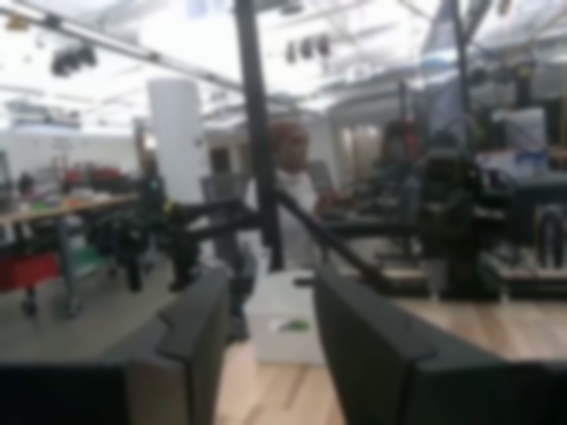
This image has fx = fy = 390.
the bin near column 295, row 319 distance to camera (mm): 530
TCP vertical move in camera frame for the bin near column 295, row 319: down
